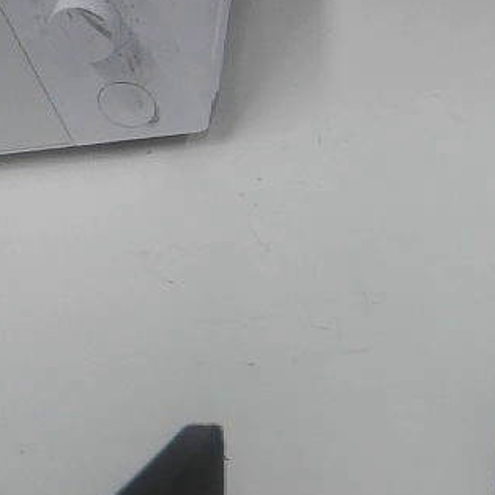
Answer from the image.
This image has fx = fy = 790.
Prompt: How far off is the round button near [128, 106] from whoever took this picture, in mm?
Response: Approximately 509 millimeters.

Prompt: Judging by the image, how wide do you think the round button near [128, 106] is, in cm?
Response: Approximately 3.5 centimeters.

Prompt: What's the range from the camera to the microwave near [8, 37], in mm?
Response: Approximately 467 millimeters.

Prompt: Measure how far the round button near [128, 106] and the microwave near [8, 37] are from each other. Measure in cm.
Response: Approximately 7.7 centimeters.

